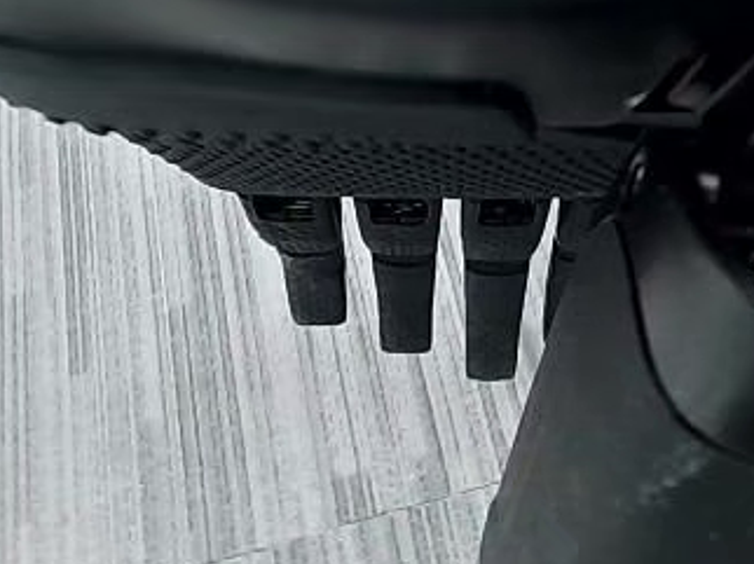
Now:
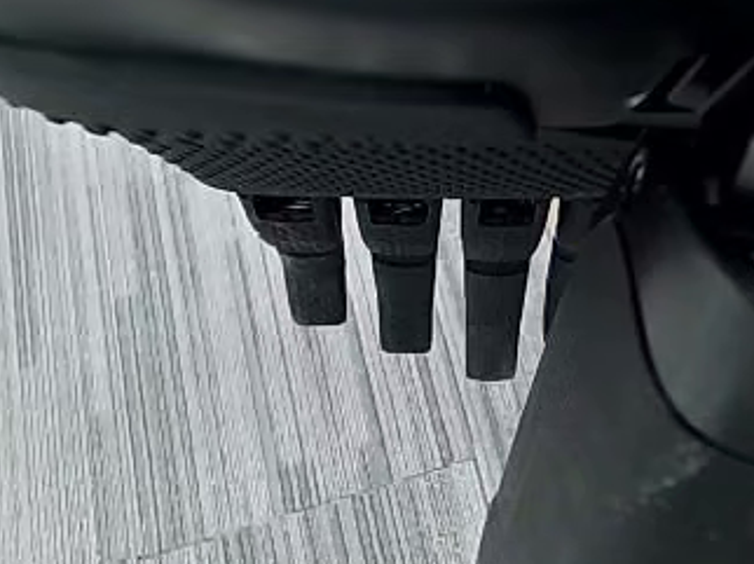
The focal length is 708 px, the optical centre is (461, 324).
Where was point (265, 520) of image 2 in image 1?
[319, 531]
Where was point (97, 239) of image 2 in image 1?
[151, 250]
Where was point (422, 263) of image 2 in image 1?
on the gripper
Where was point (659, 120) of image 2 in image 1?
on the gripper
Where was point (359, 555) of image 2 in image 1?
out of view
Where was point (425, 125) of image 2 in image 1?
on the gripper
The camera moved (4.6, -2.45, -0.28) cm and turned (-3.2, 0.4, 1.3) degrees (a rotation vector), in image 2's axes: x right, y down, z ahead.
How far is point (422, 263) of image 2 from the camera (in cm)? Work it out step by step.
Same point in image 1: it moves with the camera, so can't triangulate
Depth: about 16.0 cm
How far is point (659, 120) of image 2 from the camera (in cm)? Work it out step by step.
Same point in image 1: it moves with the camera, so can't triangulate
Depth: about 6.1 cm
